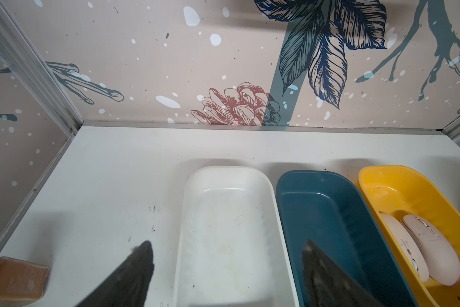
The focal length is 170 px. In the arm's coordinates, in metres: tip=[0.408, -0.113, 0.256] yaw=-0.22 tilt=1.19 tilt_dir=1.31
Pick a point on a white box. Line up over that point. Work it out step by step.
White box: pixel (229, 170)
Where the gripper would land: (213, 290)
Gap right in the picture ≈ 0.022 m
Gap up in the picture ≈ 0.176 m
Picture right, in the arm's axes = (cos(yaw), sin(yaw)) = (cos(-0.22), sin(-0.22)) = (0.976, -0.218)
Picture up, in the arm's axes = (-sin(yaw), cos(yaw)) = (0.218, 0.976)
Move = gap right × picture right + gap up × picture up = 0.022 × (0.976, -0.218) + 0.176 × (0.218, 0.976) = (0.060, 0.167) m
Target = tip + move = (0.408, -0.113) + (0.060, 0.167) = (0.468, 0.054) m
Distance to move = √(0.060² + 0.167²) = 0.177 m
Lined up already (within 0.02 m)? 0.177 ≥ 0.02, so no
